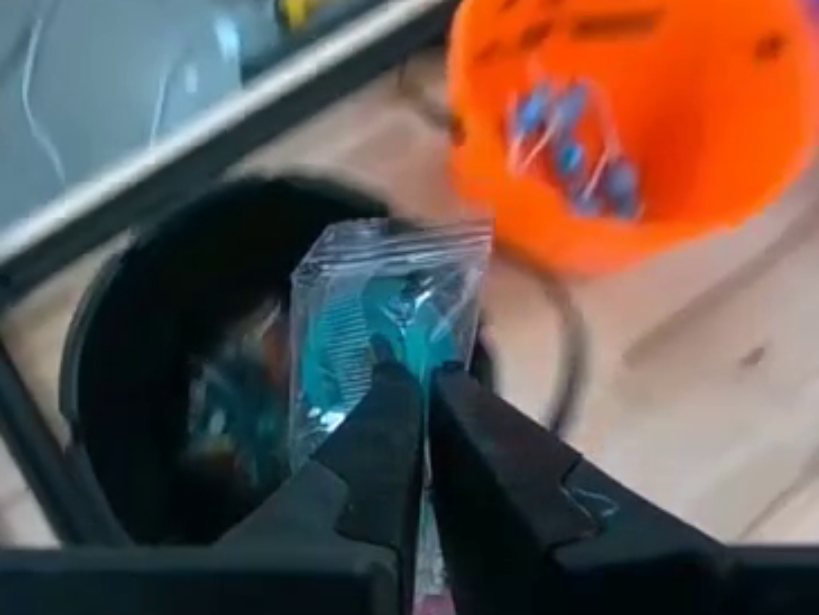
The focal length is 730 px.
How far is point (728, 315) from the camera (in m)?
0.439
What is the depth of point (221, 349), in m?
0.409
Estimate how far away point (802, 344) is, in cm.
43.5
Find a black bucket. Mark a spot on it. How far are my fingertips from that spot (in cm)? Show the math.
Where the fingertips would meet: at (426, 396), depth ≈ 11.0 cm
Black bucket: at (205, 265), depth ≈ 36.3 cm
Forward = object depth - fingertip depth = 36.3 - 11.0 = 25.3 cm
Right of the fingertips ≈ -8.7 cm
Down from the fingertips ≈ -2.1 cm
Total distance = √(forward² + right² + down²) = √(25.3² + (-8.7)² + (-2.1)²) = 26.8 cm
